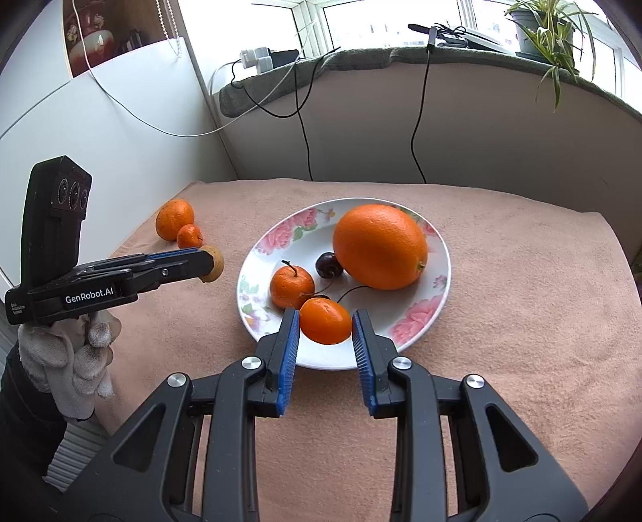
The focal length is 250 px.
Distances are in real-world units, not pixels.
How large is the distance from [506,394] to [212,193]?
0.525 meters

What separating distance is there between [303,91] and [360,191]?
0.835 ft

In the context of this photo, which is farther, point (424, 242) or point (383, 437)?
point (424, 242)

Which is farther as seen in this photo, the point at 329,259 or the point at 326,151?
the point at 326,151

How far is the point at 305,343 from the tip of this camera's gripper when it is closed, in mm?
47

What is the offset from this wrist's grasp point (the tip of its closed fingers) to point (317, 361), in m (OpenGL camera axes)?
(-0.005, -0.031, -0.015)

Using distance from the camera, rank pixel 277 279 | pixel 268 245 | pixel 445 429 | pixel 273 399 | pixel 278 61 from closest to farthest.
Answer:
pixel 273 399 → pixel 445 429 → pixel 277 279 → pixel 268 245 → pixel 278 61

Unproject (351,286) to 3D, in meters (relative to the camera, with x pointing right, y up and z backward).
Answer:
(0.024, -0.029, -0.211)

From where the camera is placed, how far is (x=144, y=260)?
0.556 feet

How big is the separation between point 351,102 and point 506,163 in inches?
11.90

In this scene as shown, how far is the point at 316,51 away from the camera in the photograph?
0.892m

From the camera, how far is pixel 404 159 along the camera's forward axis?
16.49 inches

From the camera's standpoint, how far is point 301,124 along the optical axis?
0.450 metres

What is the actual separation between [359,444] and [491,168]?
1.495 feet

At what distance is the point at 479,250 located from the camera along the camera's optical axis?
207mm

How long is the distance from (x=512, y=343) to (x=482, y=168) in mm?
346

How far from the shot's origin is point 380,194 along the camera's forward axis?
1.016 feet

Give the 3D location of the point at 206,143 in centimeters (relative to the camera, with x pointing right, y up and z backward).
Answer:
(-30.1, 28.5, -54.3)

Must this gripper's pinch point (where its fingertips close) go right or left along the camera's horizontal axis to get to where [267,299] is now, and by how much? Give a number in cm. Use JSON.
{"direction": "left", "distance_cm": 4.8}

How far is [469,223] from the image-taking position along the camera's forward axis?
0.236 m

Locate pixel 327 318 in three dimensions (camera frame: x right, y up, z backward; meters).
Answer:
(0.002, -0.032, -0.118)

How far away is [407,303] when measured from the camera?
0.564ft

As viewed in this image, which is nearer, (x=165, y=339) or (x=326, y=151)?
(x=165, y=339)

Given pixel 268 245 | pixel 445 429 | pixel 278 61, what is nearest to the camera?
pixel 445 429

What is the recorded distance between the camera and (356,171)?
0.480 m

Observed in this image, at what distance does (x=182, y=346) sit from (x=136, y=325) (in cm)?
10.1

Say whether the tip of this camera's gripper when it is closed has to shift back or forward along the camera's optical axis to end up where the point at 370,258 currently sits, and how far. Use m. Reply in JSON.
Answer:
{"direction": "forward", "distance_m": 0.039}
